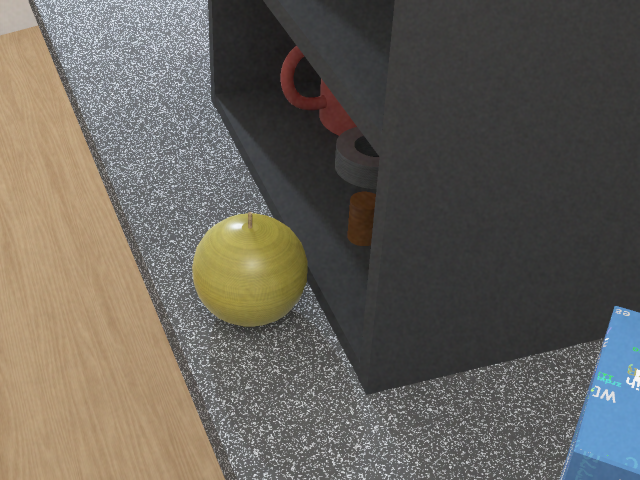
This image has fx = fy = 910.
**Question:** What's the depth of the cylinder at (x=361, y=218) in this frame? [cm]
**Answer:** 59.4

**Question:** Check whether the distance from the camera to the point at (x=200, y=335) is below 120 centimeters. Reply YES or NO.
**Answer:** YES

**Question:** What's the z-distance of the point at (x=310, y=119) from the camera? [cm]
**Answer:** 73.8

**Question:** How far into the scene is the point at (x=615, y=139), counting from the camera? [cm]
**Answer:** 46.5

